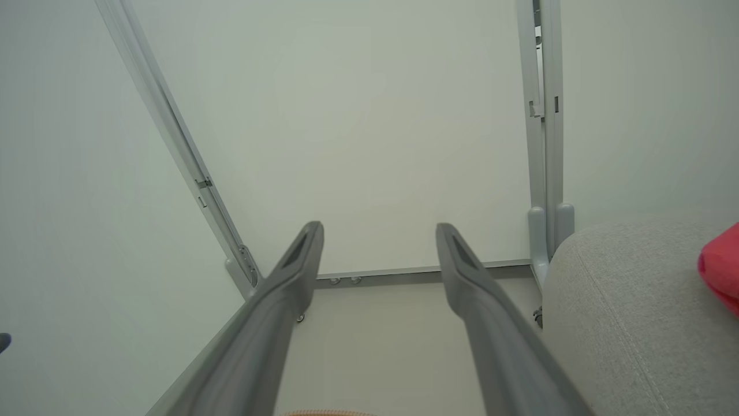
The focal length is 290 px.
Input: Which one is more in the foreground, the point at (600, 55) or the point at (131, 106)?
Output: The point at (600, 55).
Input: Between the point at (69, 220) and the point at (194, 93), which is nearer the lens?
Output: The point at (69, 220).
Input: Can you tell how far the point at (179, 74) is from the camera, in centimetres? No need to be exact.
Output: 82 centimetres.
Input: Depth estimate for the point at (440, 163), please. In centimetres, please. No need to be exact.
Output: 75 centimetres.
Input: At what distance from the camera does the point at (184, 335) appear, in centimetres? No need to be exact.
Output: 75 centimetres.
